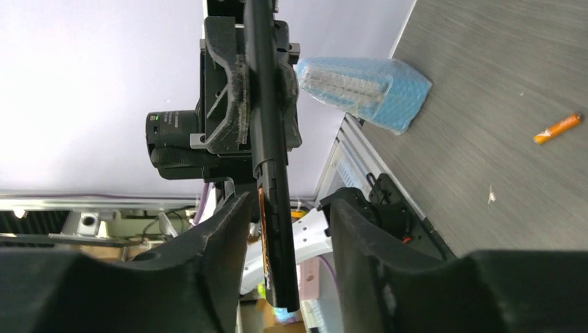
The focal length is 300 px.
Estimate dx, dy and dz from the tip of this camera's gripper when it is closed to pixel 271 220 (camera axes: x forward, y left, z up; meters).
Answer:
(-0.028, 0.007, -0.005)

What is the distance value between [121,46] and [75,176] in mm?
332

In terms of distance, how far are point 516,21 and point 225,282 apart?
44.1 centimetres

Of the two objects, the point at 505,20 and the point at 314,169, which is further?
the point at 314,169

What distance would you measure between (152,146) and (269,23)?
0.605ft

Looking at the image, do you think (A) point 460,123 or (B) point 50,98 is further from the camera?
(B) point 50,98

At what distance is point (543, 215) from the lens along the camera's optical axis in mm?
319

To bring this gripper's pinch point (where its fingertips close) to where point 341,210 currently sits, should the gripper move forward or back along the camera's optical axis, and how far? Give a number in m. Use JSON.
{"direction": "back", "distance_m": 0.030}

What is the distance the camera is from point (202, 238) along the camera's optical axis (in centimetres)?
8.8

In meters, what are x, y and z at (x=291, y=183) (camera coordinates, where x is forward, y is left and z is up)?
(0.839, 0.012, -0.045)

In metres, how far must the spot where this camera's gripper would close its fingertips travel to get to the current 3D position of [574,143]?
0.321

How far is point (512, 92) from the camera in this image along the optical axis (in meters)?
0.357

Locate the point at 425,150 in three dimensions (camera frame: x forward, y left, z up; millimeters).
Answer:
(485, -210, 28)

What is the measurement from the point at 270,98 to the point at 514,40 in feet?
1.230

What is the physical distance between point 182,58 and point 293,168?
1.259 feet

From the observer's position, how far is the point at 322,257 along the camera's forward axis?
2.642ft

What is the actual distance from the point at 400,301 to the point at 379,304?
0.011 metres

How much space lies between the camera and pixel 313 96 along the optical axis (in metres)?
0.475

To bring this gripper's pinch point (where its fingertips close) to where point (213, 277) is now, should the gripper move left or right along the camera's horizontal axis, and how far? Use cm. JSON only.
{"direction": "left", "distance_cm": 2.0}

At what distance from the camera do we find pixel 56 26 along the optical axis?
48.6 centimetres

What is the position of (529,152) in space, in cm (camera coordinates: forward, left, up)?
(33.6, -26.5, 1.7)

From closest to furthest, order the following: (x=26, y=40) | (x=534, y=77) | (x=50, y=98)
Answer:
(x=534, y=77)
(x=26, y=40)
(x=50, y=98)

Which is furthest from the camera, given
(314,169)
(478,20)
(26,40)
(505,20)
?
(314,169)

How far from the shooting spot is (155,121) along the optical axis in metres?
0.276

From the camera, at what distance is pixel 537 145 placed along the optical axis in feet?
1.077

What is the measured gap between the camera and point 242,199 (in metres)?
0.136

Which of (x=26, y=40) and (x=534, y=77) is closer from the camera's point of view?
(x=534, y=77)
